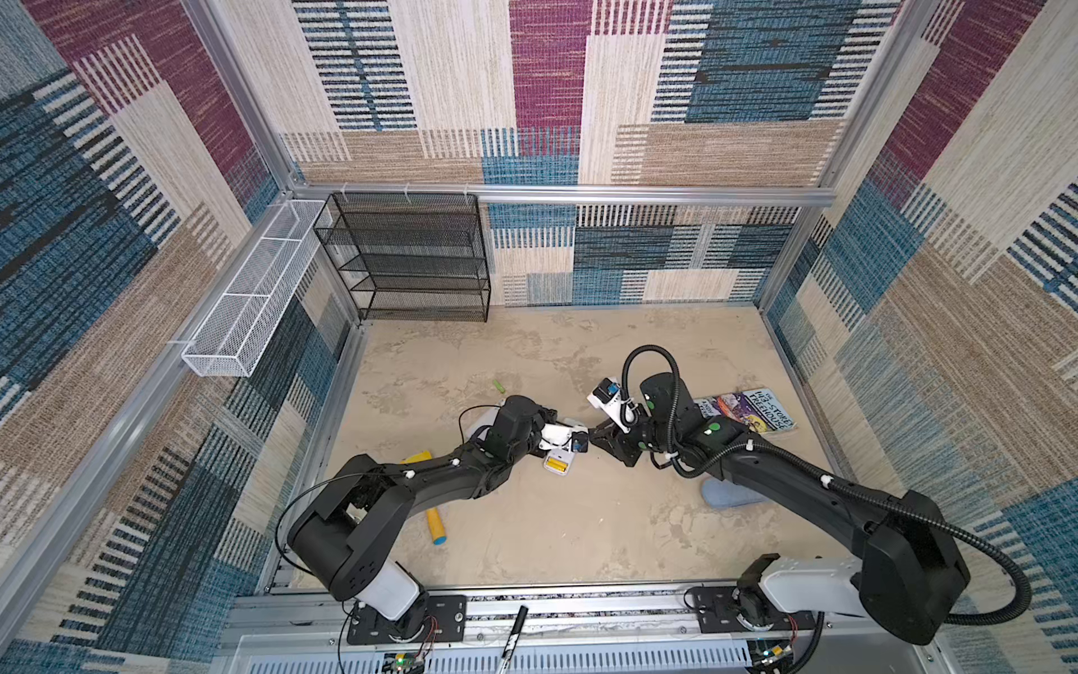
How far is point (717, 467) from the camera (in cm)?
58.6
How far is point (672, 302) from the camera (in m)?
1.280
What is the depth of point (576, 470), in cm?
92.5
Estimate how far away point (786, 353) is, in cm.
117.8
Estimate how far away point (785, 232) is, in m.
1.100
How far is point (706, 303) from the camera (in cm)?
128.6
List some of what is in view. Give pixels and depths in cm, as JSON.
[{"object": "black wire shelf rack", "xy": [399, 256], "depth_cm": 113.0}]
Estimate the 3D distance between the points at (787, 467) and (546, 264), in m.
0.803
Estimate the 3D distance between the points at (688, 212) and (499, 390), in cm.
64.1
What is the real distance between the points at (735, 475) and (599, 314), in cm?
72.8
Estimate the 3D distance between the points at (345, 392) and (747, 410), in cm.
98.4
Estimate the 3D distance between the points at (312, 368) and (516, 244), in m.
0.595
